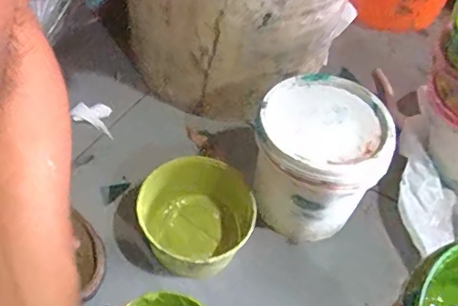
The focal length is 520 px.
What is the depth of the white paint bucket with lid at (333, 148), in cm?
53.5
